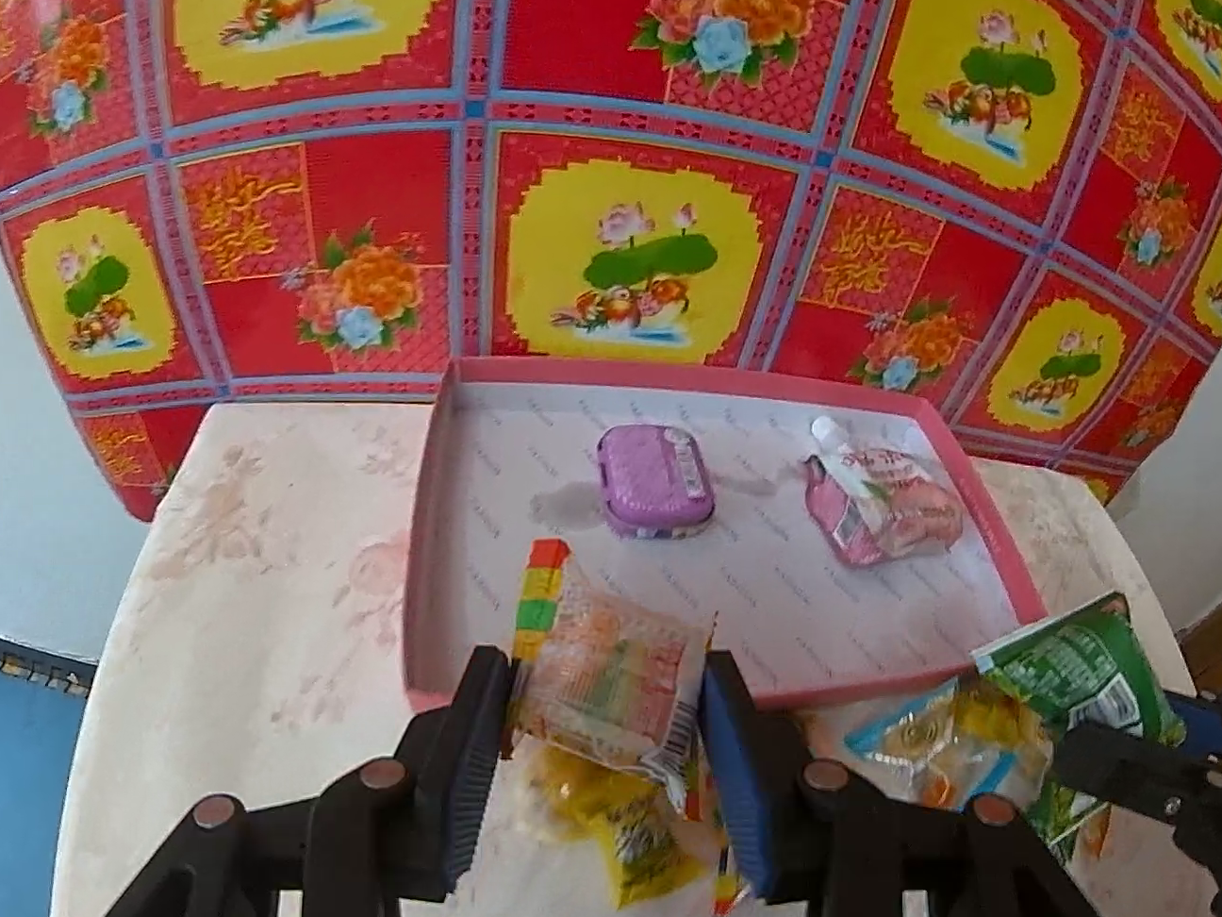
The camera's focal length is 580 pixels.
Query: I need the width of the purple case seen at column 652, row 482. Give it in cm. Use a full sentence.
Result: From the image, the width of the purple case seen at column 652, row 482 is estimated at 5.0 centimeters.
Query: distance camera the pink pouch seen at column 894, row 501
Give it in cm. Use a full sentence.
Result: The pink pouch seen at column 894, row 501 has a depth from the camera of 24.6 centimeters.
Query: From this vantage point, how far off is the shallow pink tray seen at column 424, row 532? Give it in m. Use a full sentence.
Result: In camera coordinates, the shallow pink tray seen at column 424, row 532 has a depth of 0.217 meters.
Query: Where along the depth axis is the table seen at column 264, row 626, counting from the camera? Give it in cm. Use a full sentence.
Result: The range from the camera to the table seen at column 264, row 626 is 20.0 centimeters.
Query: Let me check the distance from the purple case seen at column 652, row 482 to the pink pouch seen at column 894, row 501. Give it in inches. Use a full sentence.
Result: Taking depth into account, the purple case seen at column 652, row 482 and the pink pouch seen at column 894, row 501 are 4.6 inches apart.
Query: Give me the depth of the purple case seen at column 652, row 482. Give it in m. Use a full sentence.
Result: The purple case seen at column 652, row 482 has a depth from the camera of 0.250 meters.
